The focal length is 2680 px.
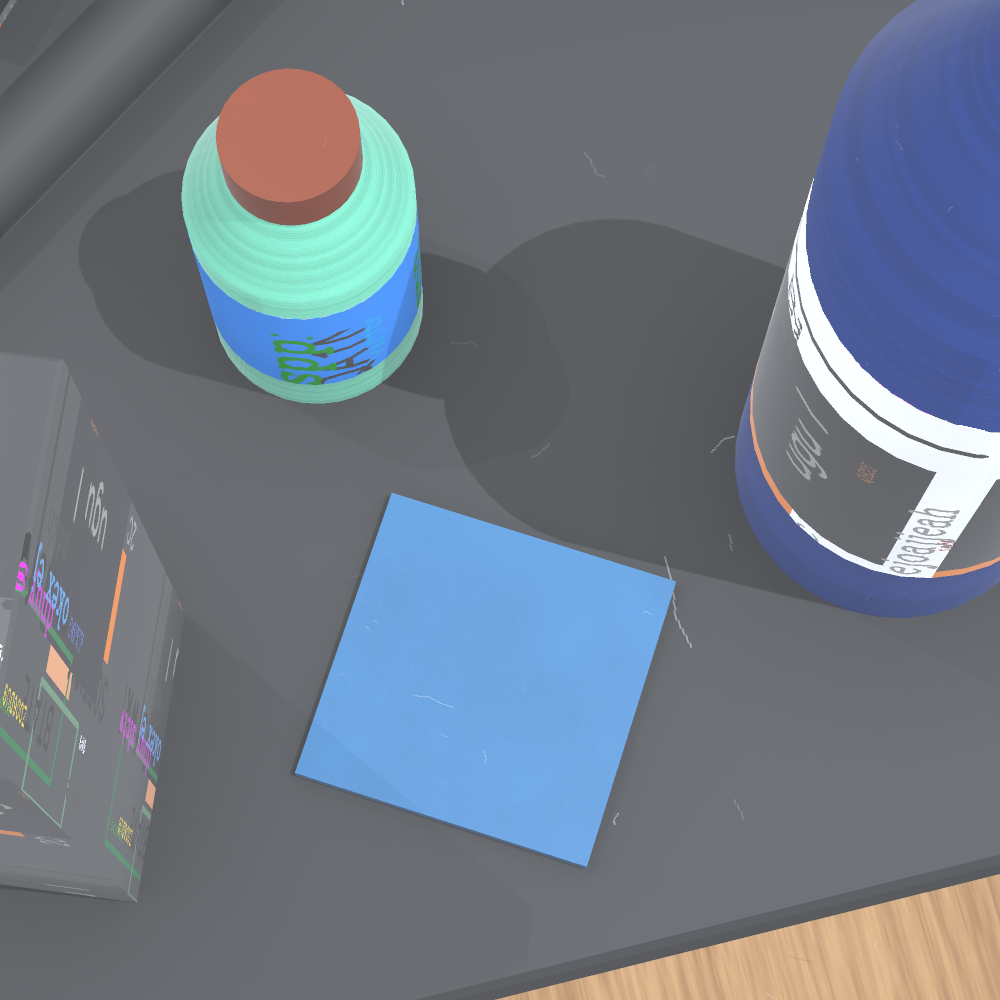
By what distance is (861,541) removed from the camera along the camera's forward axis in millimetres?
582

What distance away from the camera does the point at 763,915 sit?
0.62 metres

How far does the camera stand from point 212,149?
1.896ft

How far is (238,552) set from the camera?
25.19 inches

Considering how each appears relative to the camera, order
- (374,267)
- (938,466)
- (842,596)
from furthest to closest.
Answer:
1. (842,596)
2. (374,267)
3. (938,466)

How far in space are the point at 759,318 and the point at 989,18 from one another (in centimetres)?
23.3

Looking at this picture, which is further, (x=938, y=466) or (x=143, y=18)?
(x=143, y=18)

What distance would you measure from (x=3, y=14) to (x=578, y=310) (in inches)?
6.43

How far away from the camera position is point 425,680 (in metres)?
0.63

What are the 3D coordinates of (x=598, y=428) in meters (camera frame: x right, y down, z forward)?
(0.024, -0.017, 0.649)

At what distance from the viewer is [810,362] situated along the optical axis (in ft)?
1.71

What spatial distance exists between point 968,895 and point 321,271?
87.6cm

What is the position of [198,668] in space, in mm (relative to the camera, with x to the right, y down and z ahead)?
(-71, 40, 632)

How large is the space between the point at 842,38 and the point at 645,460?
0.12 meters

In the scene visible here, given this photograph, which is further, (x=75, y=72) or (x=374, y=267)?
(x=75, y=72)

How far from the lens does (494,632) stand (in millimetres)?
631

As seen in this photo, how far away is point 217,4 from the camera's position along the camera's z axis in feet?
2.17

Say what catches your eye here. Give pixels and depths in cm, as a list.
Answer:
- bottle (306, 237): 56.9 cm
